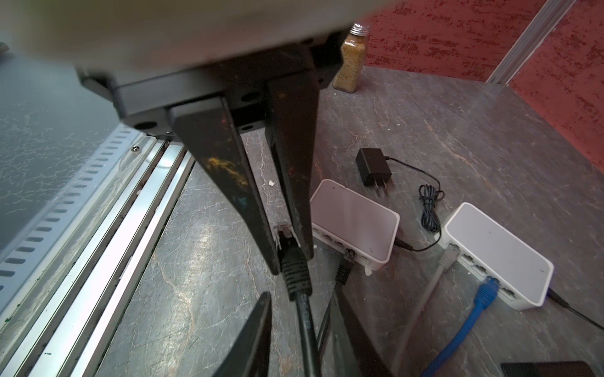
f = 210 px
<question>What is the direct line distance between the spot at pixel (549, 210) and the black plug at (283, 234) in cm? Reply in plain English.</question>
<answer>I get 44.0 cm.</answer>
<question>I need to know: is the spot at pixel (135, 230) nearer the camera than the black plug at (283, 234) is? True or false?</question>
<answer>false</answer>
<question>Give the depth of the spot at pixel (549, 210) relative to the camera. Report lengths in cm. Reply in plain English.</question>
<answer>31.8 cm, roughly.</answer>
